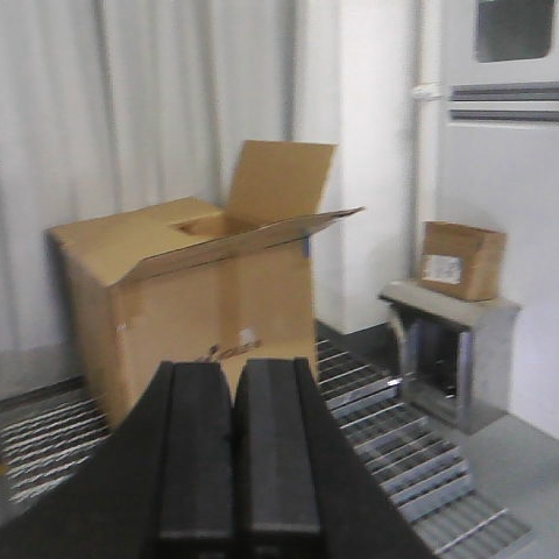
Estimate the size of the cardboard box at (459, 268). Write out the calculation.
Actual span ≈ 20.1 cm
Edge pixels: (456, 296), (466, 226)
Span in the image = √((466 − 456)² + (296 − 226)²) = 71 px
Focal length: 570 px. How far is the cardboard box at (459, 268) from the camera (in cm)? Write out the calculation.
Distance from the camera = focal length × actual span ÷ span in the image = 570 × 20.1 ÷ 71 = 161.4 cm
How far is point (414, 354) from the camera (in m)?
1.74
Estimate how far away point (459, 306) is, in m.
1.60
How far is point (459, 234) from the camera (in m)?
1.64
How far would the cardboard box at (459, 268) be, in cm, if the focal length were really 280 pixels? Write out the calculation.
Distance from the camera = focal length × actual span ÷ span in the image = 280 × 20.1 ÷ 71 = 79.3 cm
